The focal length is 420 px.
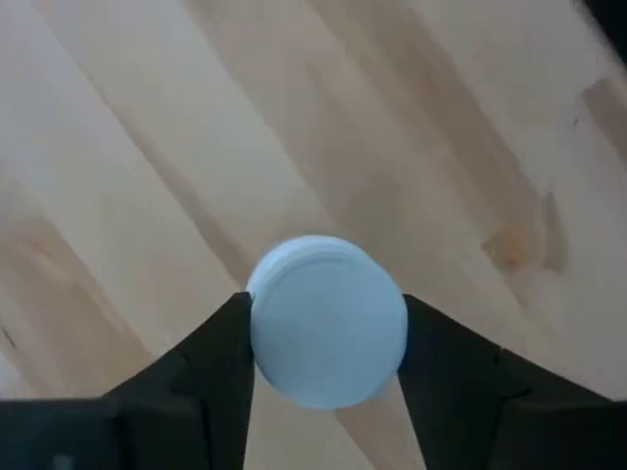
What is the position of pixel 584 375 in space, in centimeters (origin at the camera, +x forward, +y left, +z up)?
(20.1, -12.4, -6.5)

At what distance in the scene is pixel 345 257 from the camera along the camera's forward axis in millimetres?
96

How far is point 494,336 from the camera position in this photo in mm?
194

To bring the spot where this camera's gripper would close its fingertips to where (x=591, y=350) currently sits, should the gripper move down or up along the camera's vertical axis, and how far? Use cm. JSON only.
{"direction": "down", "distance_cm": 3.3}

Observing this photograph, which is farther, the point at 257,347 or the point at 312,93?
the point at 312,93

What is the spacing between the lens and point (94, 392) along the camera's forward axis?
0.165 meters

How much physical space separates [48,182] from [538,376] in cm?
17.7

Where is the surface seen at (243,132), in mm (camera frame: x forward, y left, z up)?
(178, 30, 43)

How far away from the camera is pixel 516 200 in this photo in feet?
0.650

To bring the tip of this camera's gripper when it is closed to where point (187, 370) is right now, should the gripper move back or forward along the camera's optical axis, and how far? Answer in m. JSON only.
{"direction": "back", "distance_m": 0.046}

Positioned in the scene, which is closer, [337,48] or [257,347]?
[257,347]

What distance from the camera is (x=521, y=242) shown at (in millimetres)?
198

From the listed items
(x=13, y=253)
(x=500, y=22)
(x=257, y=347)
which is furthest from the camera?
(x=500, y=22)

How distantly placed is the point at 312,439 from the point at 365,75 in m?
0.159

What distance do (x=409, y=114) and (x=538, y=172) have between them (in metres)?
0.067

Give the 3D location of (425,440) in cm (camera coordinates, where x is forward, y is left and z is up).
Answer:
(8.7, -2.3, -4.2)

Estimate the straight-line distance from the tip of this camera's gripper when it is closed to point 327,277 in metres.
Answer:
0.018

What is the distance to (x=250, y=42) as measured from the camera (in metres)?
0.180

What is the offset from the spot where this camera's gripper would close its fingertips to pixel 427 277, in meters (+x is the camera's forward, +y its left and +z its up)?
(0.080, -0.047, 0.001)

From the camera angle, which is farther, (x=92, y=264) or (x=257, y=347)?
(x=92, y=264)

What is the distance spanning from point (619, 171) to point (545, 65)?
0.061 m

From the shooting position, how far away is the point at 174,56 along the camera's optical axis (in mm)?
175

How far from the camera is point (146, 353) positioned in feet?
0.554

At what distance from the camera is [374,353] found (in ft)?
0.319

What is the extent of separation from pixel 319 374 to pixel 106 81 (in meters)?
0.148

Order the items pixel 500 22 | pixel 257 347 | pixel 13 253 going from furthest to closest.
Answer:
1. pixel 500 22
2. pixel 13 253
3. pixel 257 347

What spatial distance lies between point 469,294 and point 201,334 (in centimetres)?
14.6
